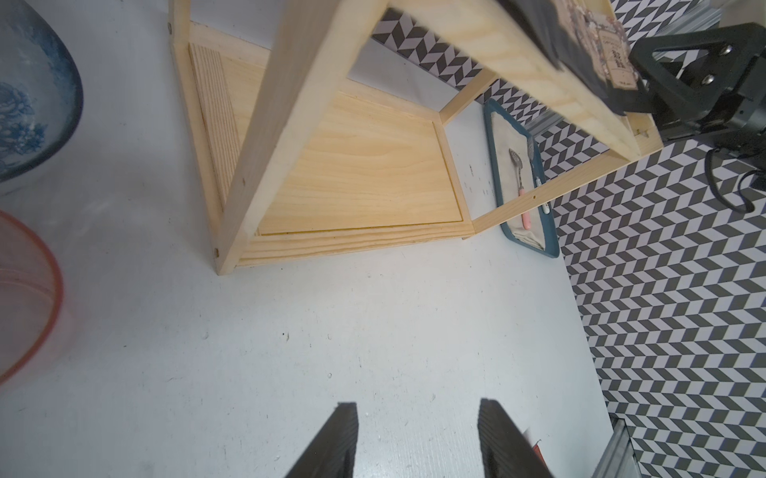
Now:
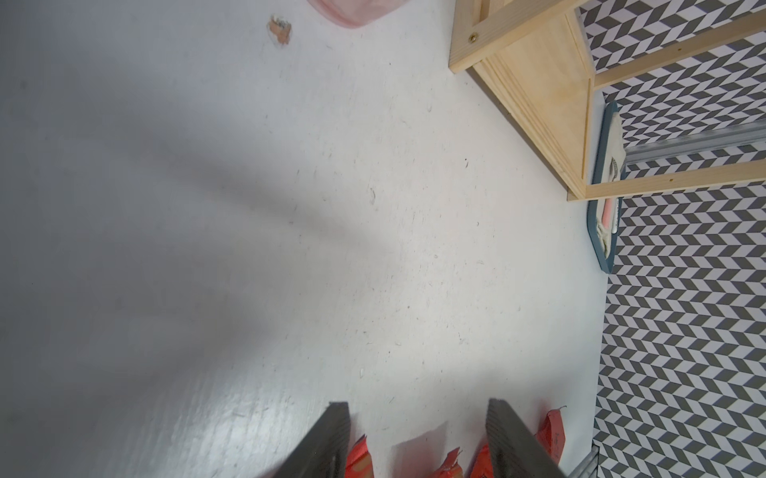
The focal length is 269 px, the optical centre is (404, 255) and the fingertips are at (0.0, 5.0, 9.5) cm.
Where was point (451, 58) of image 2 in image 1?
[216, 267]
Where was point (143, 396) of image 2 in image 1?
out of view
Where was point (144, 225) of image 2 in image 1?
out of view
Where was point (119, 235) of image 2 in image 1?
out of view
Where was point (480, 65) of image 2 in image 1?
[242, 262]
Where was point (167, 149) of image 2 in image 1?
out of view
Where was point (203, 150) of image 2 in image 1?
out of view
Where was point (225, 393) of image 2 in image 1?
out of view
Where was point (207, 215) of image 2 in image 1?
out of view
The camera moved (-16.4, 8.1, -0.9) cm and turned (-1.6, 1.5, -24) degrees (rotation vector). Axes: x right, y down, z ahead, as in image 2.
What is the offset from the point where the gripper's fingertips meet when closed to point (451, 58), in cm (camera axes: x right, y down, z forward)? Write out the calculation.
Match in image 1: (216, 267)
Lens distortion: small
With the camera's turn undone = (216, 267) rotated by (1.6, -1.5, 24) degrees = (218, 179)
Parallax in x = 218 - 451 = -233 px
Pixels from centre = 218 - 404 = -186 px
Depth = (focal length · move right - pixels from centre · move ahead) / parallax = (269 · (-16.4) - (-186) · (-0.9)) / (-233) = (-4411.6 - 167.4) / (-233) = -4579 / (-233) = 19.7 cm
Right of the camera ≈ 3.4 cm
Down from the camera ≈ -13.6 cm
Offset = (right, down, depth) - fingertips = (3.4, -13.6, 19.7) - (0.0, 5.0, 9.5) = (3.4, -18.6, 10.2) cm
Between the fingers? no
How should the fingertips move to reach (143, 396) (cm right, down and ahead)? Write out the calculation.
Match in image 1: out of view, so can't triangulate
Depth ≈ 9.0 cm
Right of the camera ≈ -8.8 cm
Down from the camera ≈ 4.4 cm
Offset = (right, down, depth) - fingertips = (-8.8, 4.4, 9.0) - (0.0, 5.0, 9.5) = (-8.8, -0.6, -0.5) cm
Between the fingers? no
